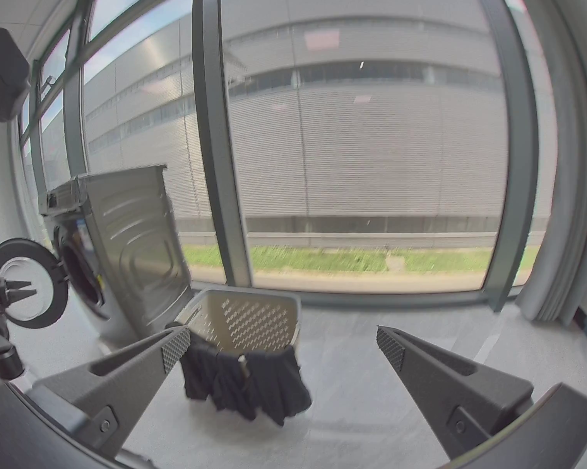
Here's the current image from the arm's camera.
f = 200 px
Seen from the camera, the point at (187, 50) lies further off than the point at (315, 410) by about 17cm.
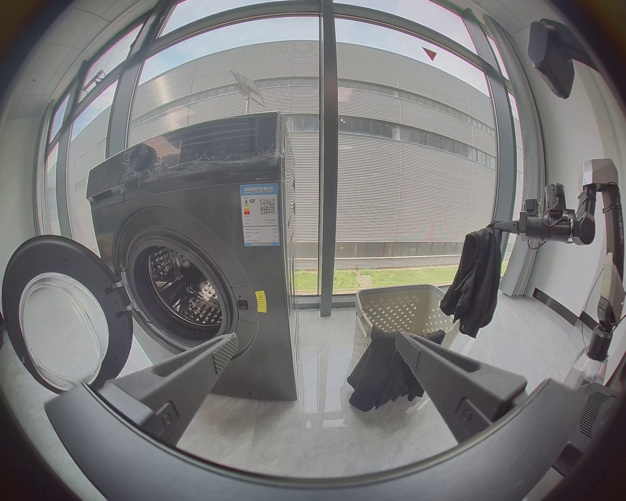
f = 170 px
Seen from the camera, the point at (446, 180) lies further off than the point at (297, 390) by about 42cm.
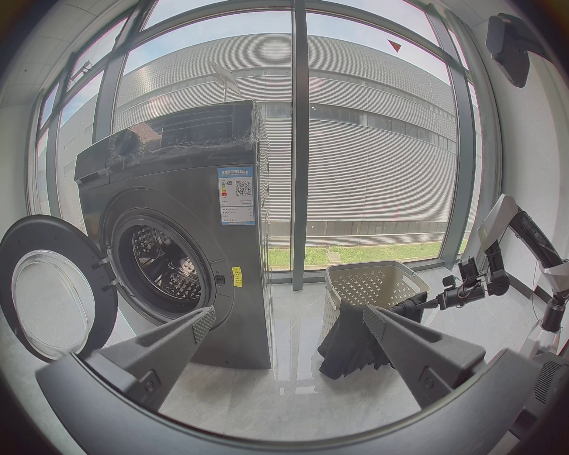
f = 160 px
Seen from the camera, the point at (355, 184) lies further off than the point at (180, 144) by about 69cm.
